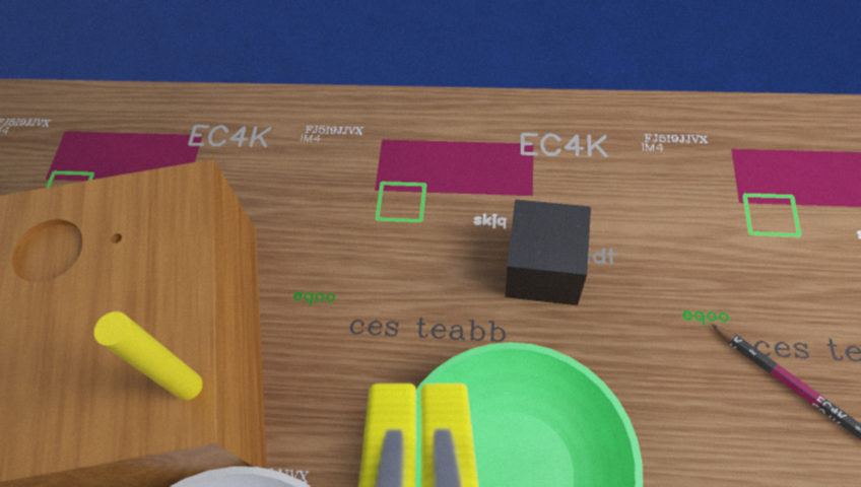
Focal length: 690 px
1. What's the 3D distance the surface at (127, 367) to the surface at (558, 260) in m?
0.202
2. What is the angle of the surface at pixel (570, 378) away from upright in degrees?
28
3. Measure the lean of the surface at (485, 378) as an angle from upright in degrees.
38
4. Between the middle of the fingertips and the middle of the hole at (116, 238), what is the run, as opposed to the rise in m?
0.193
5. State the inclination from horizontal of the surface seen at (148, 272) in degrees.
0
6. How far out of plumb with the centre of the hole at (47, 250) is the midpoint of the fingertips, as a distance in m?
0.216
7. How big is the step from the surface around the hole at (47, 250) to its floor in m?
0.005
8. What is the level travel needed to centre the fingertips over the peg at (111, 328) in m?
0.116
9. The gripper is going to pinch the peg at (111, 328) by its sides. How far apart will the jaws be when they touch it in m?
0.012
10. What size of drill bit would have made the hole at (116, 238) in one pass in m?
0.005
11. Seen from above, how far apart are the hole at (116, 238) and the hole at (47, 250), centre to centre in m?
0.032
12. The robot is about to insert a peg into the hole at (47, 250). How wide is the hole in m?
0.033
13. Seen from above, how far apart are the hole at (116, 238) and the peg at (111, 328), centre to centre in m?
0.085
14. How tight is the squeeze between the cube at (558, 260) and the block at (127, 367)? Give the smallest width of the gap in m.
0.133
